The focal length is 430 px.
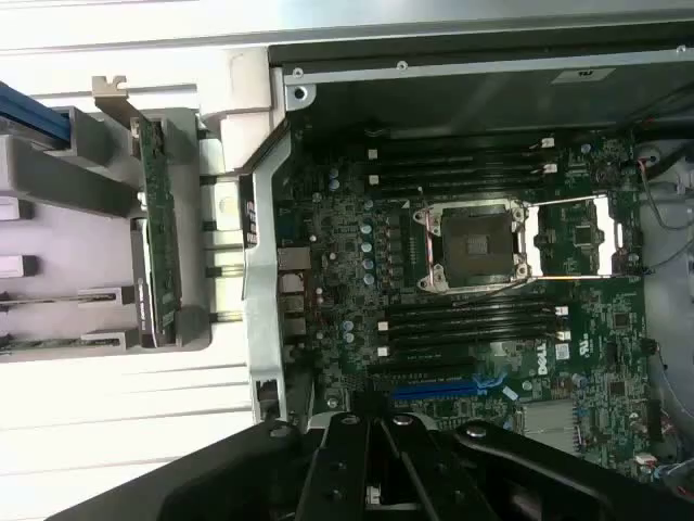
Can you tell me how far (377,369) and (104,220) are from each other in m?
0.260

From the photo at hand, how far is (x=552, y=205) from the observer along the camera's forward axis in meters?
0.357

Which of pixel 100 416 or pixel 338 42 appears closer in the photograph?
pixel 338 42

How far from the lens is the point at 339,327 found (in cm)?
35.2

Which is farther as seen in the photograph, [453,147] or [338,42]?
[453,147]

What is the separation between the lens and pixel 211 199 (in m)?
0.365

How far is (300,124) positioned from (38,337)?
0.933 ft

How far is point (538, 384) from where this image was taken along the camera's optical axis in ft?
1.178

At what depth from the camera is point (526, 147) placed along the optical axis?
0.351 meters

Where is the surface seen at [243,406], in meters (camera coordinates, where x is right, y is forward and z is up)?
(-0.088, 0.367, -0.121)

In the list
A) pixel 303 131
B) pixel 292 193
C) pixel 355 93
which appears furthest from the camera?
pixel 292 193

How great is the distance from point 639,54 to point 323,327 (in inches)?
10.49

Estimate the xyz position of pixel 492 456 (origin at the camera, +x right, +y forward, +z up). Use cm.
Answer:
(3.3, 9.5, -4.3)

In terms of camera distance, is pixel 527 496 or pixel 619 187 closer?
pixel 527 496

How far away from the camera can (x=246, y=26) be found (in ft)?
1.184

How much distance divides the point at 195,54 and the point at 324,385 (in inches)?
11.85

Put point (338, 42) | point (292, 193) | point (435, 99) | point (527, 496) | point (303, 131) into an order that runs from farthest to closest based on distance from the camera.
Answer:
1. point (292, 193)
2. point (303, 131)
3. point (435, 99)
4. point (338, 42)
5. point (527, 496)

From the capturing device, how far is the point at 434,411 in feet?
1.168

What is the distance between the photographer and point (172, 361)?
1.197 feet

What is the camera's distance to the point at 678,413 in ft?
1.179

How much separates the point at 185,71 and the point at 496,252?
0.997 feet

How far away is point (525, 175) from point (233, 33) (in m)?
0.274

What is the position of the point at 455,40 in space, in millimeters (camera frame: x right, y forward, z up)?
(53, 203, 108)
